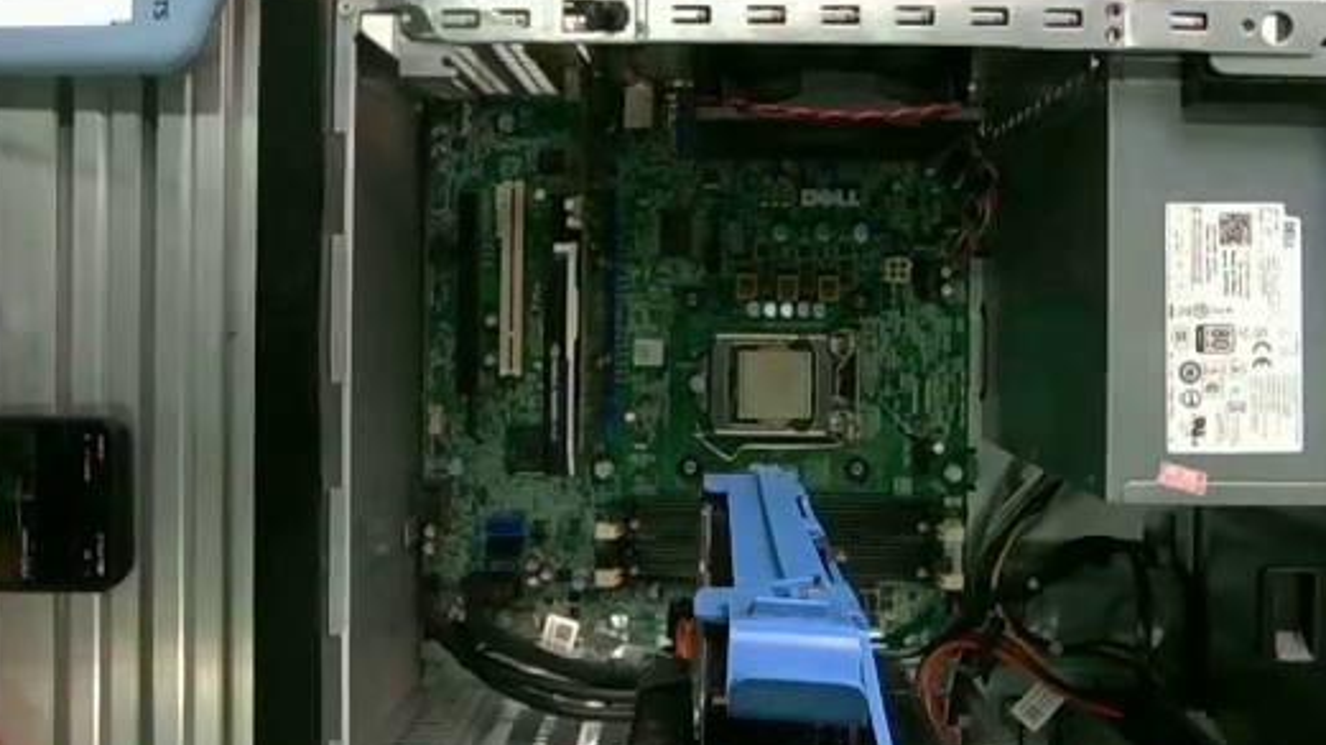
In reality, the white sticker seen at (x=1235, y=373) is 4.2 cm wide.
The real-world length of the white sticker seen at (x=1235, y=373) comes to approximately 7.7 cm.
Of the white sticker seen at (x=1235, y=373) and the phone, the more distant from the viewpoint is the phone.
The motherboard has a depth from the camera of 45.2 cm.
